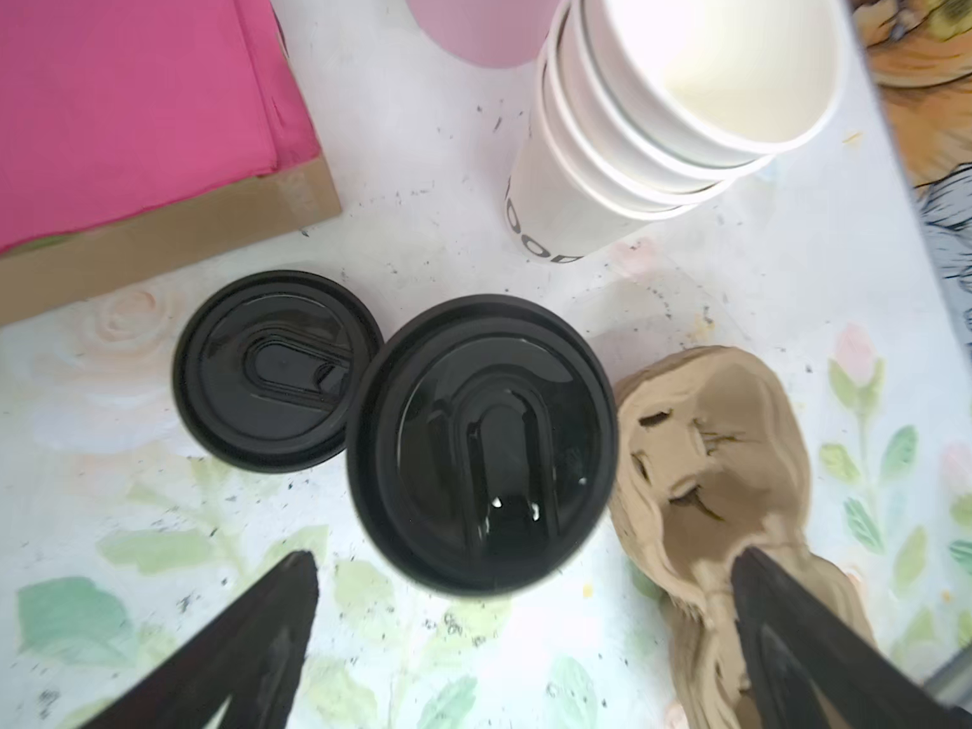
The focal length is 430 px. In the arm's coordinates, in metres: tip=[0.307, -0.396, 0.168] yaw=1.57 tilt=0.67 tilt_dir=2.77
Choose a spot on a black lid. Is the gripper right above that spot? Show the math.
Black lid: at (479, 442)
Going straight down, the gripper lands at: (497, 531)
Offset right in the image ≈ -0.005 m
Offset up in the image ≈ 0.025 m
Image right, in the arm's axes = (cos(yaw), sin(yaw)) = (cos(1.57), sin(1.57)) = (0.001, 1.000)
Image up, in the arm's axes = (-sin(yaw), cos(yaw)) = (-1.000, 0.001)
Move = offset right × image right + offset up × image up = -0.005 × (0.001, 1.000) + 0.025 × (-1.000, 0.001) = (-0.025, -0.005) m
Target = tip + move = (0.307, -0.396) + (-0.025, -0.005) = (0.282, -0.401) m
Length of the move = √((-0.025)² + (-0.005)²) = 0.025 m
Lined up (within 0.02 m)? 0.025 ≥ 0.02, so no
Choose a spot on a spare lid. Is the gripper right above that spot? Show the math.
Spare lid: at (274, 370)
Going straight down, the gripper lands at: (497, 531)
Offset right in the image ≈ -0.085 m
Offset up in the image ≈ 0.051 m
Image right, in the arm's axes = (cos(yaw), sin(yaw)) = (cos(1.57), sin(1.57)) = (0.001, 1.000)
Image up, in the arm's axes = (-sin(yaw), cos(yaw)) = (-1.000, 0.001)
Move = offset right × image right + offset up × image up = -0.085 × (0.001, 1.000) + 0.051 × (-1.000, 0.001) = (-0.051, -0.085) m
Target = tip + move = (0.307, -0.396) + (-0.051, -0.085) = (0.256, -0.481) m
Length of the move = √((-0.051)² + (-0.085)²) = 0.099 m
Lined up (within 0.02 m)? 0.099 ≥ 0.02, so no
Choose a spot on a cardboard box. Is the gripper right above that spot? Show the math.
Cardboard box: at (131, 264)
Going straight down, the gripper lands at: (497, 531)
Offset right in the image ≈ -0.150 m
Offset up in the image ≈ 0.096 m
Image right, in the arm's axes = (cos(yaw), sin(yaw)) = (cos(1.57), sin(1.57)) = (0.001, 1.000)
Image up, in the arm's axes = (-sin(yaw), cos(yaw)) = (-1.000, 0.001)
Move = offset right × image right + offset up × image up = -0.150 × (0.001, 1.000) + 0.096 × (-1.000, 0.001) = (-0.096, -0.150) m
Target = tip + move = (0.307, -0.396) + (-0.096, -0.150) = (0.211, -0.546) m
Length of the move = √((-0.096)² + (-0.150)²) = 0.178 m
Lined up (within 0.02 m)? 0.178 ≥ 0.02, so no
